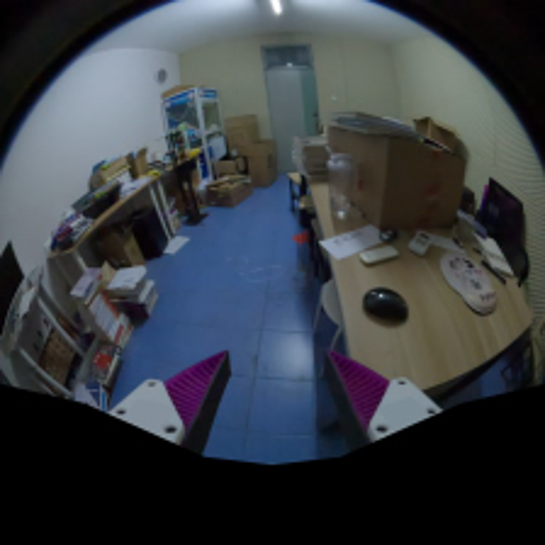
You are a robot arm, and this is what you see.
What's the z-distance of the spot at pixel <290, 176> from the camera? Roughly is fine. Around 86 inches
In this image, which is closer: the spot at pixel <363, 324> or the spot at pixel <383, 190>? The spot at pixel <363, 324>
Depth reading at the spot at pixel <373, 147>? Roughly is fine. Around 20 inches
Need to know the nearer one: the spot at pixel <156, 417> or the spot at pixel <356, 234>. The spot at pixel <156, 417>
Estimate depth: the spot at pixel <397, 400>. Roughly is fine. Around 3 inches
